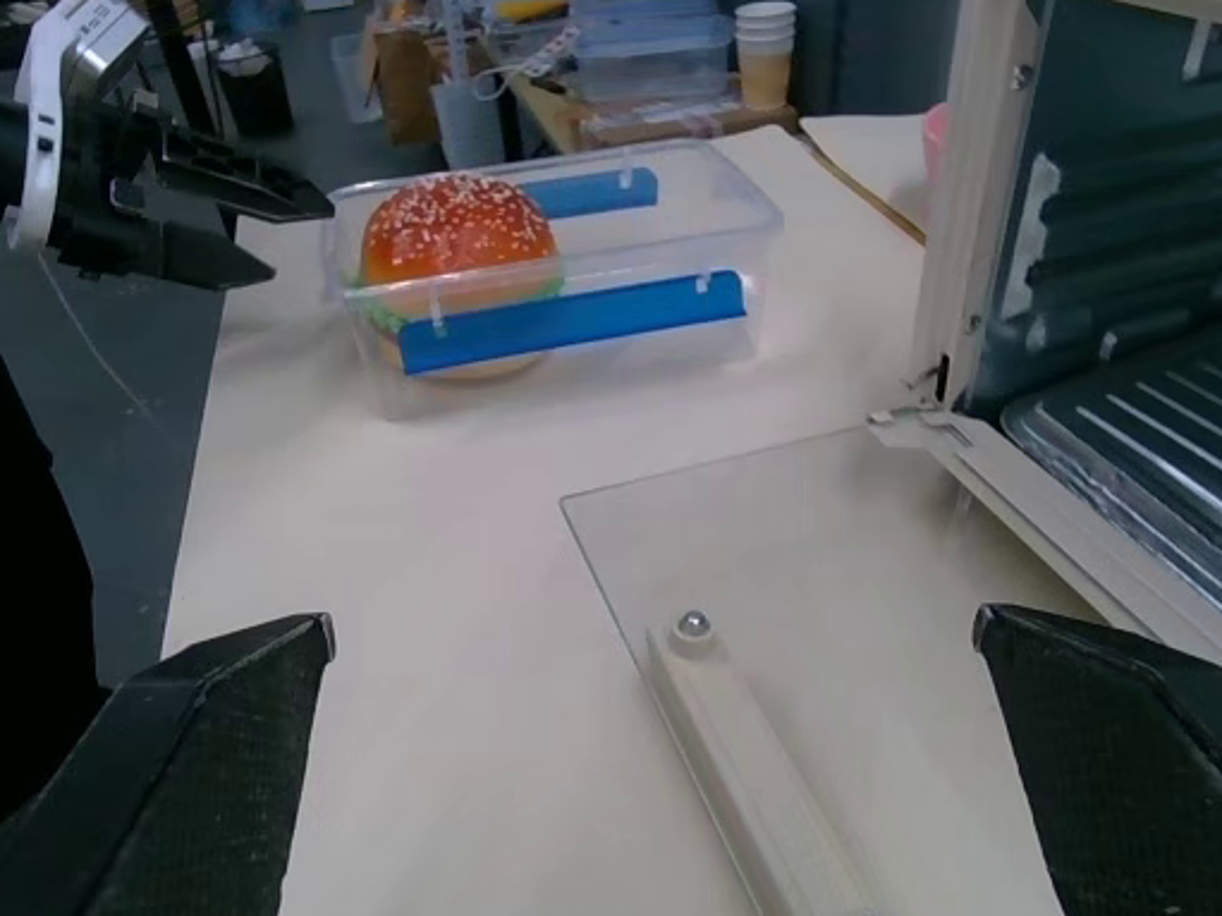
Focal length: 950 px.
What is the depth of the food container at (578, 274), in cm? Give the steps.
Physical size ~ 18.0 cm
Edges: (345, 306), (767, 249)
Size in the image = sqrt((767 - 345)**2 + (306 - 249)**2) = 426 px
Distance = focal length * physical size / size in the image = 950 * 18.0 / 426 = 40.1 cm
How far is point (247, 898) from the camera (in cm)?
7.7
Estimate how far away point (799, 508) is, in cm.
35.4
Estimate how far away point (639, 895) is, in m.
0.24
